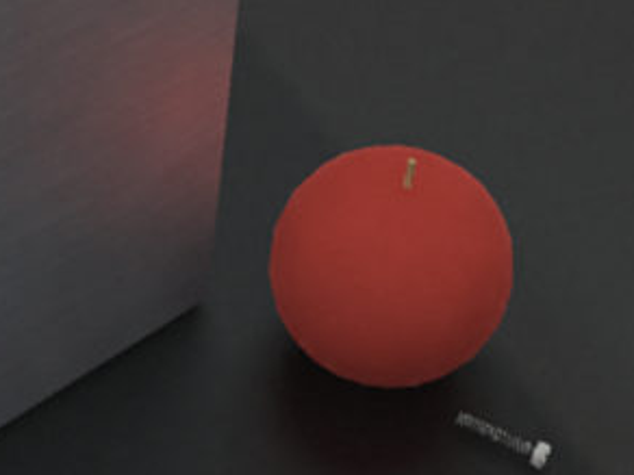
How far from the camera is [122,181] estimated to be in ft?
1.74

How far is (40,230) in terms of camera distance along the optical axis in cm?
51.5

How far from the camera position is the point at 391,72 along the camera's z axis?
2.315 ft

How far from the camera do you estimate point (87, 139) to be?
19.89 inches

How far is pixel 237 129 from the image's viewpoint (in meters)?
0.67

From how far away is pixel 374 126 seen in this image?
682 mm
